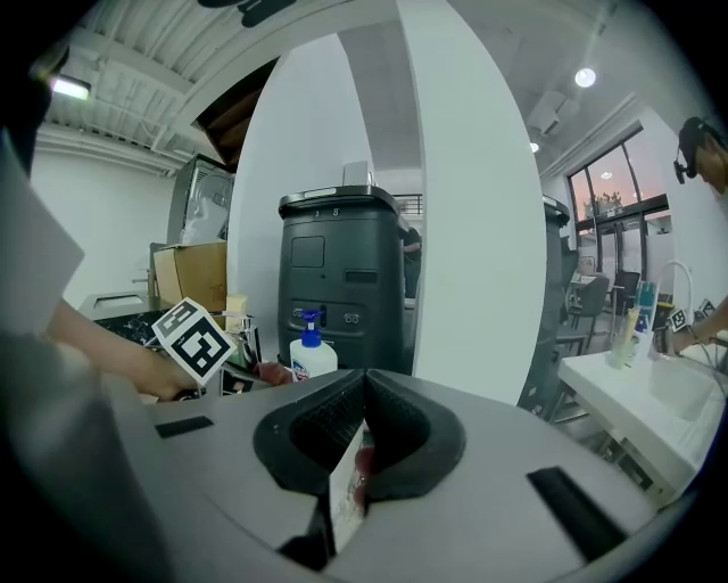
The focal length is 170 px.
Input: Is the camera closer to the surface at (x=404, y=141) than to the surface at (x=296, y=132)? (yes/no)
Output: No.
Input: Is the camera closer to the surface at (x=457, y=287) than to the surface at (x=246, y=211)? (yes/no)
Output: Yes.
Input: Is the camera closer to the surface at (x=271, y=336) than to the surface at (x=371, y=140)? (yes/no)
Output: Yes.
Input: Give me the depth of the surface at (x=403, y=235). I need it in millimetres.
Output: That's 696 millimetres.
